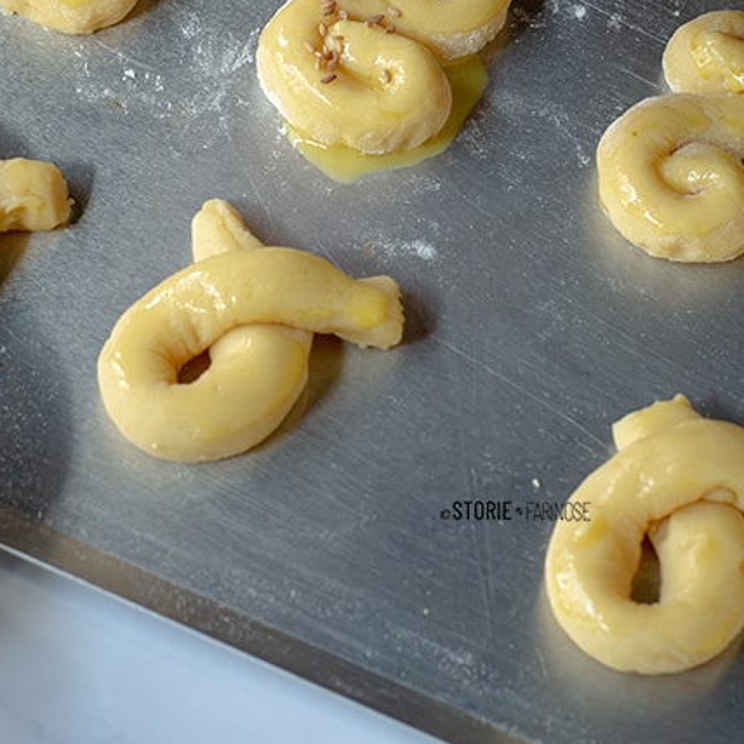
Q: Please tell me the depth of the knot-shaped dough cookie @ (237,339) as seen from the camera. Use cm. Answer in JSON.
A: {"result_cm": 52.9}
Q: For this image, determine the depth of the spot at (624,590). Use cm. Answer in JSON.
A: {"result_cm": 50.5}
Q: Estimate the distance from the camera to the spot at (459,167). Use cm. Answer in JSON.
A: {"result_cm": 56.9}
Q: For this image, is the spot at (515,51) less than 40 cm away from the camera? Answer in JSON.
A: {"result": false}
